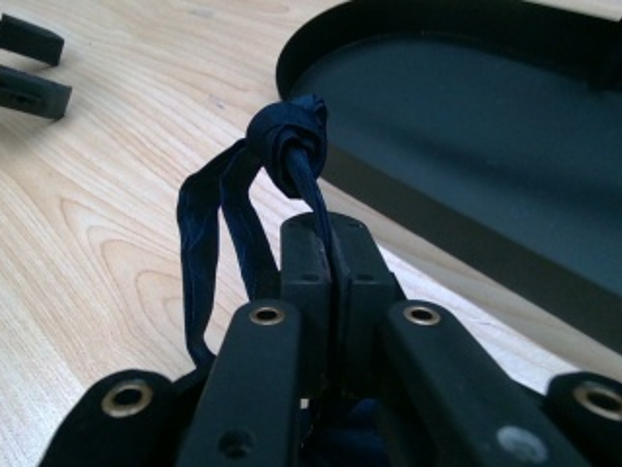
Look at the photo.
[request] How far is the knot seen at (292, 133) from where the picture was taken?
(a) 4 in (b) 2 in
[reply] a
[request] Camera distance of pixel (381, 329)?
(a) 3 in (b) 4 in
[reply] a
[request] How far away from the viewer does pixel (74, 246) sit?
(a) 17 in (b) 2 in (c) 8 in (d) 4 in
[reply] c
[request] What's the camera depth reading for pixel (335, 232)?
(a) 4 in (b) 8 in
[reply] a
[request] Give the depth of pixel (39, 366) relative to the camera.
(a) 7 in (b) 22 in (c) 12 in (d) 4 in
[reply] a
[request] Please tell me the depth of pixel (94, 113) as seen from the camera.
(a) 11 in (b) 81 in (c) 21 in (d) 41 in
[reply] a
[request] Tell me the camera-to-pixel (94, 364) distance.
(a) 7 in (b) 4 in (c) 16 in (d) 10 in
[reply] a
